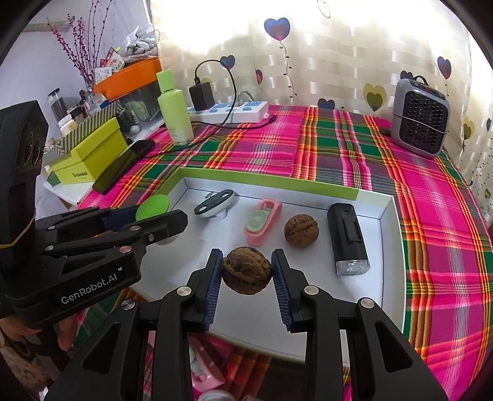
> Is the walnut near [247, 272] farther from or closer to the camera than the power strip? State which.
closer
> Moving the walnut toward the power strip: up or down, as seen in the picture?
up
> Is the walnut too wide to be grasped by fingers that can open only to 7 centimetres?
no
